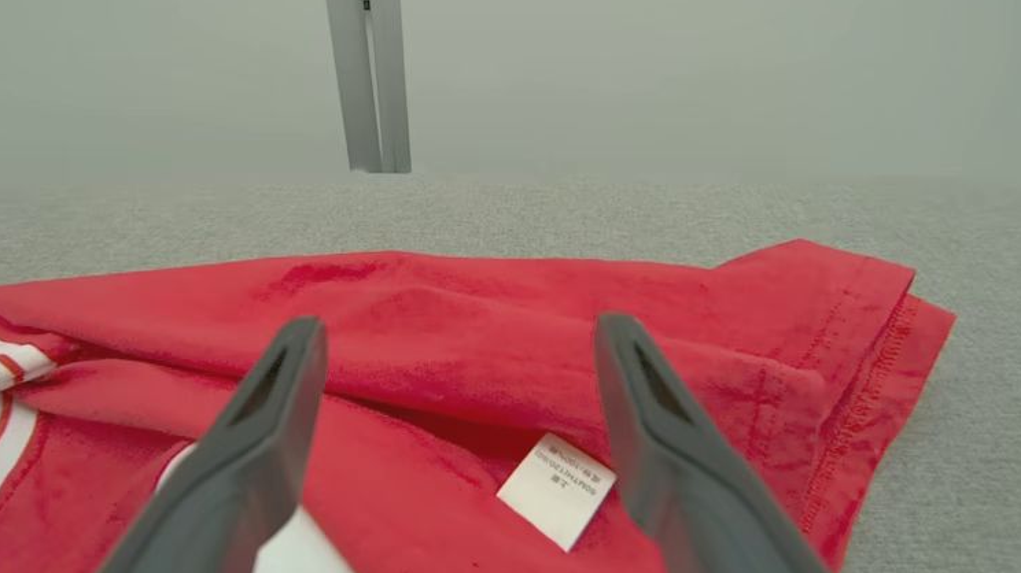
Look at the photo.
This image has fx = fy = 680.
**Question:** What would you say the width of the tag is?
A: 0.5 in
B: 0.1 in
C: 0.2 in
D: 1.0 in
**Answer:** D

